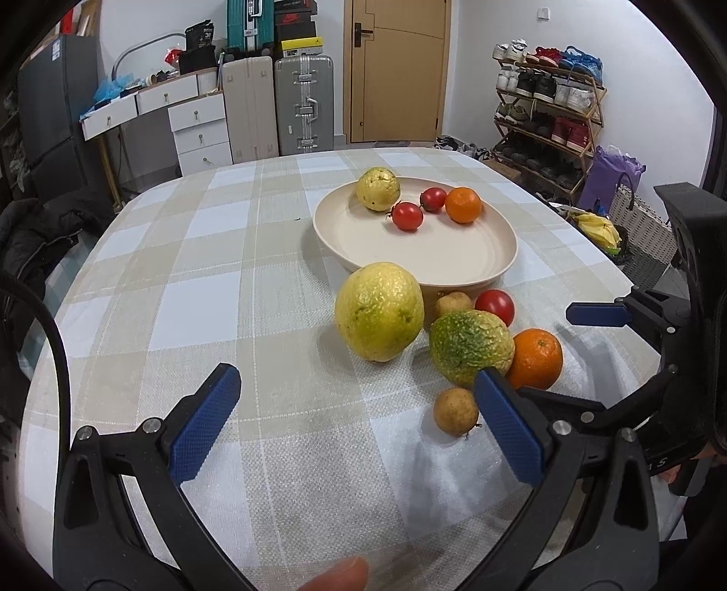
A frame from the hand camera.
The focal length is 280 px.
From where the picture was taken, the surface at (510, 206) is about 352 mm away.
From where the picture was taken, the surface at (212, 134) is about 1330 mm away.
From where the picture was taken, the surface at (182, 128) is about 1211 mm away.
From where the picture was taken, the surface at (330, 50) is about 1541 mm away.
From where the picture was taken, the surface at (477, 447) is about 127 mm away.
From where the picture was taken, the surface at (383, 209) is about 296 mm away.
